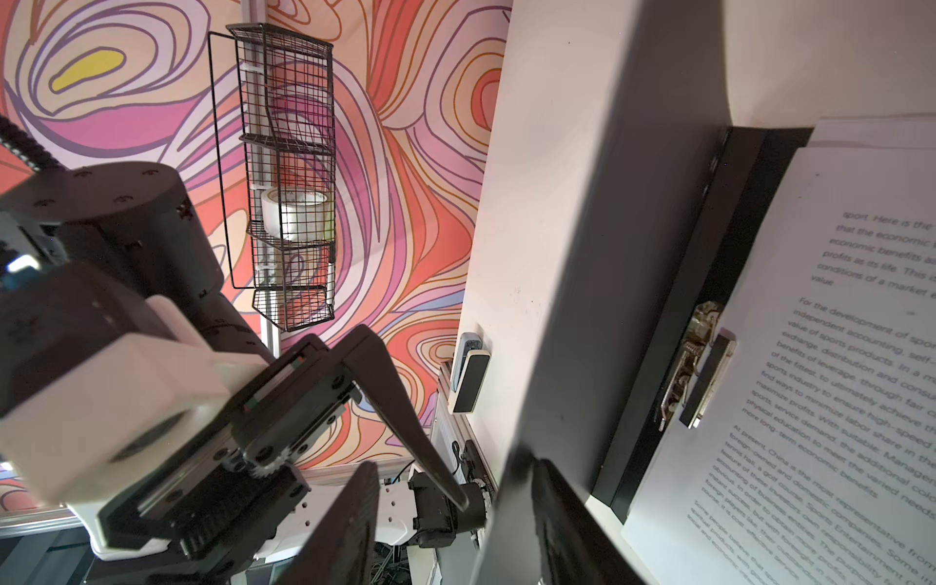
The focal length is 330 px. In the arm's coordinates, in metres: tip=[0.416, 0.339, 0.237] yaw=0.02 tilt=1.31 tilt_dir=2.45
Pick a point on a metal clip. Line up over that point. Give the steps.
Metal clip: pixel (704, 379)
Going straight down, the gripper lands at: (849, 429)
Gap right in the picture ≈ -0.067 m
Gap up in the picture ≈ 0.020 m
Picture right, in the arm's axes = (cos(yaw), sin(yaw)) = (cos(0.02), sin(0.02)) = (1.000, 0.020)
Picture up, in the arm's axes = (-sin(yaw), cos(yaw)) = (-0.020, 1.000)
Move = gap right × picture right + gap up × picture up = -0.067 × (1.000, 0.020) + 0.020 × (-0.020, 1.000) = (-0.067, 0.019) m
Target = tip + move = (0.416, 0.339) + (-0.067, 0.019) = (0.349, 0.358) m
Length of the move = √((-0.067)² + 0.019²) = 0.070 m
Already lined up (within 0.02 m)? 0.070 ≥ 0.02, so no
